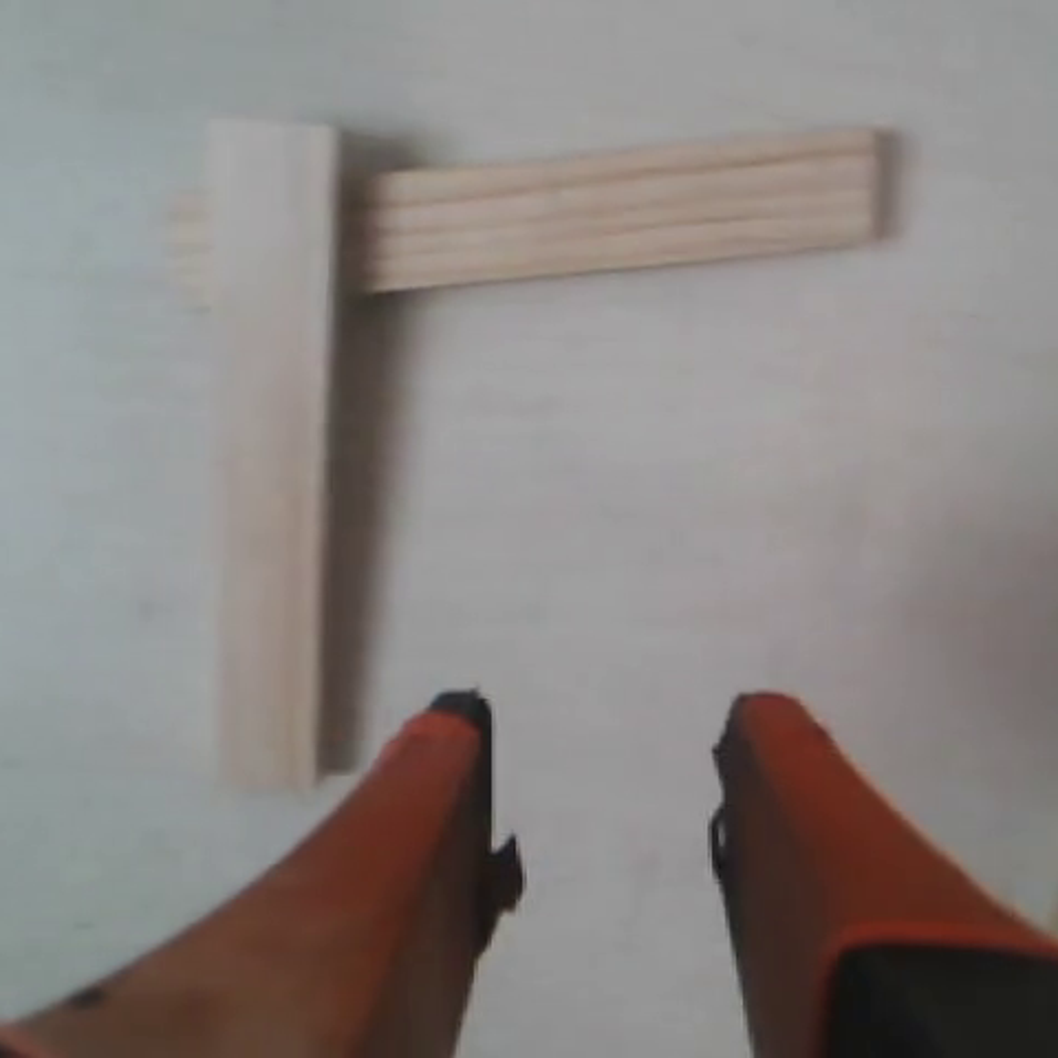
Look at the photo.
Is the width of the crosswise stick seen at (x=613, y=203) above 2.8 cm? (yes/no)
no
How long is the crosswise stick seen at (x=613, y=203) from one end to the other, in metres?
about 0.084 m
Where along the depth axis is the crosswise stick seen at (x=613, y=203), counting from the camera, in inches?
about 6.7 in
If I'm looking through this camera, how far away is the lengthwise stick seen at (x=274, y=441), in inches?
about 6.7 in
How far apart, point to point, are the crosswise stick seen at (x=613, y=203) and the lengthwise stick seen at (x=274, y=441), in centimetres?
about 6.5 cm
